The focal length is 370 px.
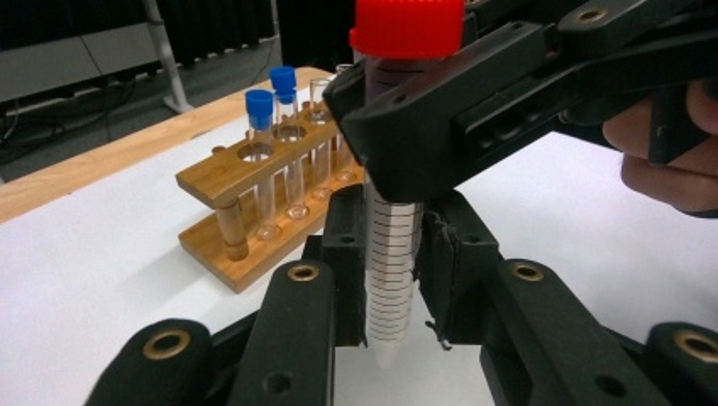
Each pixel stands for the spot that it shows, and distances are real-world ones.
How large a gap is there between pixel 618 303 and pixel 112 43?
1789mm

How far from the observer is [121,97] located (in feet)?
5.962

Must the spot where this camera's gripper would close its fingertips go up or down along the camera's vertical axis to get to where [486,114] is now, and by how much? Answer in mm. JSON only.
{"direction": "up", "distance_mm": 23}

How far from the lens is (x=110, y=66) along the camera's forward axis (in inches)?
57.82

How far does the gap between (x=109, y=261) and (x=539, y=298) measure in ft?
0.976

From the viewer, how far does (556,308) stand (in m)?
0.061

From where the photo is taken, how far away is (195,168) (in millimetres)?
215

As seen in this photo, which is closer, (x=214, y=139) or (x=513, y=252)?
(x=513, y=252)

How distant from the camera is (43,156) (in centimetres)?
143.0

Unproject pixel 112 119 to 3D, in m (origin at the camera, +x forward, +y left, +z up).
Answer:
(1.668, 1.123, 0.385)

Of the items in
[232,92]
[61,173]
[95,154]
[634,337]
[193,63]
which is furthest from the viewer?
[193,63]

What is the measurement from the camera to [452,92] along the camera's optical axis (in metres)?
0.067

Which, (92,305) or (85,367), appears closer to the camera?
(85,367)

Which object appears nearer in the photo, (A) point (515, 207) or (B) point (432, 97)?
(B) point (432, 97)

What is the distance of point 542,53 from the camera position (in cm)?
6.8

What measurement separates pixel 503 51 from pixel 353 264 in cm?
5.0

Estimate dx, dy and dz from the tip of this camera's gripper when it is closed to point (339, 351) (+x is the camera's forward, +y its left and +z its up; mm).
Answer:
(109, 22, -83)

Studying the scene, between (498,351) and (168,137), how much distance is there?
45.7 cm

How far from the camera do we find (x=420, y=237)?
0.311ft

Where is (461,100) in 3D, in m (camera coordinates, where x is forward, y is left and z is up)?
(0.068, -0.019, 0.019)

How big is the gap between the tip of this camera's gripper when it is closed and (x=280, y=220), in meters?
0.186

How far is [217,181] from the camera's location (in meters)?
0.205

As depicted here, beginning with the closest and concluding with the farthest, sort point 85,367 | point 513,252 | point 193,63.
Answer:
1. point 85,367
2. point 513,252
3. point 193,63

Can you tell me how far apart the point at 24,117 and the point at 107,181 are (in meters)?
1.834

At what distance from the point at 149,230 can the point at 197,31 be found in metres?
2.167

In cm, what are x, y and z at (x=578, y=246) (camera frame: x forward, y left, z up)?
(29.2, -17.7, -3.4)

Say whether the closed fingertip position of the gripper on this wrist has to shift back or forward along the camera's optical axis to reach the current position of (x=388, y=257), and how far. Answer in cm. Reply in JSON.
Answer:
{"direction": "back", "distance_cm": 1.9}
